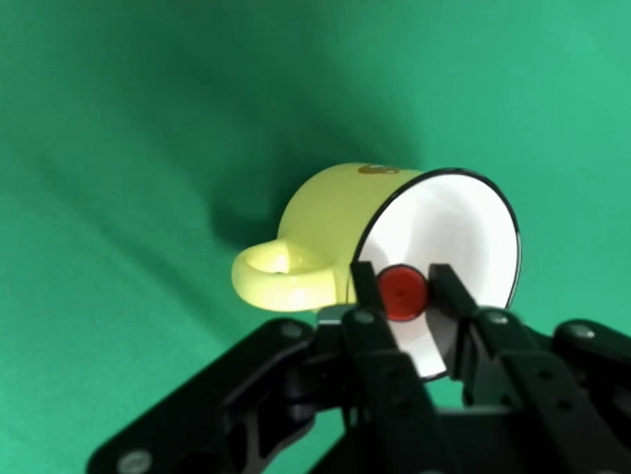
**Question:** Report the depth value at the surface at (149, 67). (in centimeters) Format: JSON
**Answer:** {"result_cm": 22.1}

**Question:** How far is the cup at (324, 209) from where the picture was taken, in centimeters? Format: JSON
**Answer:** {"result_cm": 23.6}

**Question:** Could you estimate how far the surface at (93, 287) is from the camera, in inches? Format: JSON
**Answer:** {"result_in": 9.1}

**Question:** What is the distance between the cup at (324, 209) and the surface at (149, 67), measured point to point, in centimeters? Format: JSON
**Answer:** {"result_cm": 9.9}

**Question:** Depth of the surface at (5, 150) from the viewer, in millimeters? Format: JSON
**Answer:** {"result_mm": 203}

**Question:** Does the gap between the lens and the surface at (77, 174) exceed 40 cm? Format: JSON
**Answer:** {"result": false}

